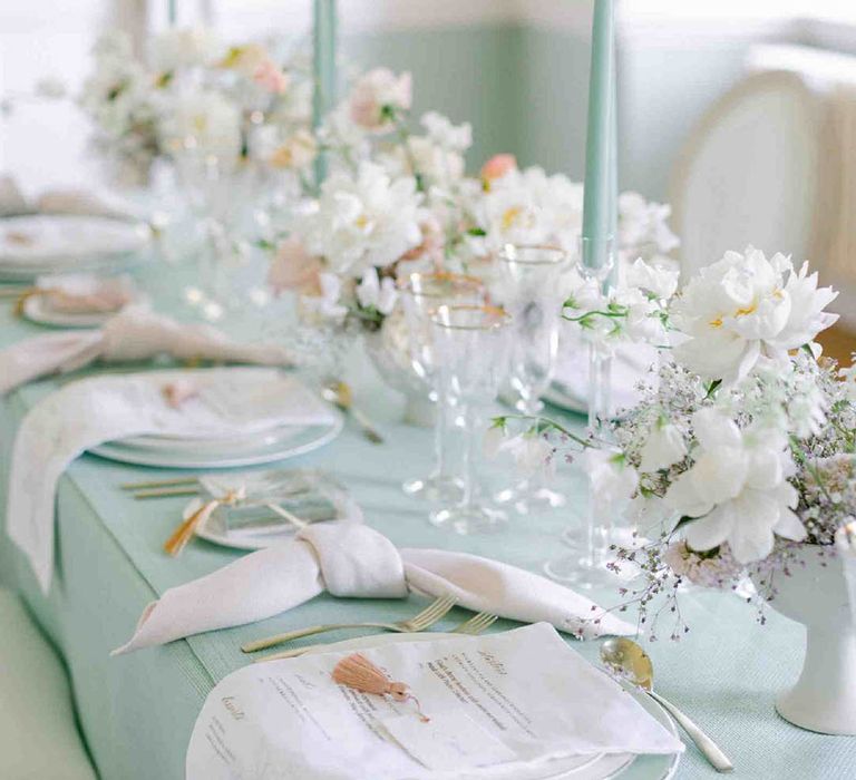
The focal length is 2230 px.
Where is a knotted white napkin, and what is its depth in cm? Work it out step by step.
Location: (360, 576)
Edges: (146, 607), (623, 621)
Span in the image = sqrt((623 - 146)^2 + (621 - 607)^2) = 477 px
Actual span ≈ 37.8 cm
Distance from the camera = focal length * actual span / span in the image = 2230 * 37.8 / 477 = 176.7 cm
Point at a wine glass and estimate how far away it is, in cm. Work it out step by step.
Location: (532, 349)
Edges: (532, 246), (532, 509)
Span in the image = 509 - 246 = 263 px
Actual span ≈ 23.9 cm
Distance from the camera = focal length * actual span / span in the image = 2230 * 23.9 / 263 = 202.7 cm
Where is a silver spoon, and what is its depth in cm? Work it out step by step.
Location: (644, 680)
Edges: (608, 640), (729, 771)
Span in the image = sqrt((729 - 608)^2 + (771 - 640)^2) = 178 px
Actual span ≈ 13.2 cm
Distance from the camera = focal length * actual span / span in the image = 2230 * 13.2 / 178 = 165.4 cm
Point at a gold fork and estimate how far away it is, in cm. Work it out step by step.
Location: (463, 627)
Edges: (253, 659), (496, 618)
Span in the image = sqrt((496 - 253)^2 + (659 - 618)^2) = 246 px
Actual span ≈ 19.1 cm
Distance from the camera = focal length * actual span / span in the image = 2230 * 19.1 / 246 = 173.1 cm
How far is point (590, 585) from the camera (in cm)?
185.3
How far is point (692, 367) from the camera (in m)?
1.570
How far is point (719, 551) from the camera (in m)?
1.528
